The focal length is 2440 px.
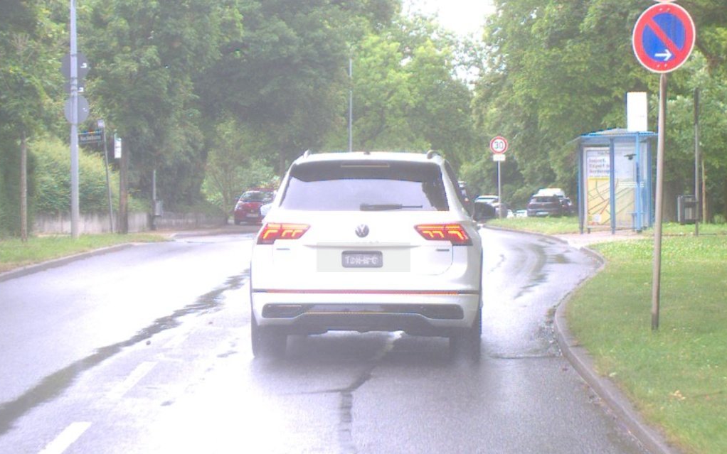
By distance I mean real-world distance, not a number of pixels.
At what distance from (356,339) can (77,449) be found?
528cm

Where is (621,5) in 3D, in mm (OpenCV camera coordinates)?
(4960, -4252, 47092)

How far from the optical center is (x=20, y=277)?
3199cm

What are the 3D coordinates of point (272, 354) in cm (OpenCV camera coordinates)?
(-67, 94, 1808)

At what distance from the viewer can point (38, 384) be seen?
16710 mm

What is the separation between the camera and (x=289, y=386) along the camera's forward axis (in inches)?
705

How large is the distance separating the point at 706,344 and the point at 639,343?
0.58 meters

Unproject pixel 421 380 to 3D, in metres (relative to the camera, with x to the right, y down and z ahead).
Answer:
(0.42, 1.10, 17.56)

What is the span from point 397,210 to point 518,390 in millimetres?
2103

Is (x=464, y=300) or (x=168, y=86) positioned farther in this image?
(x=168, y=86)

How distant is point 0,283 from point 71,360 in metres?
11.7

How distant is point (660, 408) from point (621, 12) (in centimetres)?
3320

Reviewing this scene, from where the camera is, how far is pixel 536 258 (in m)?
18.0

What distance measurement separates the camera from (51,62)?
43652mm

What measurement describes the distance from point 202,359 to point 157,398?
313 cm

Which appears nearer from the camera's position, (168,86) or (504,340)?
(504,340)

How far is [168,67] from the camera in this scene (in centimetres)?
5643

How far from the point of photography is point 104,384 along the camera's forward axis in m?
16.6

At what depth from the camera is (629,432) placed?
1408cm

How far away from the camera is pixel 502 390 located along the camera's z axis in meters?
16.4
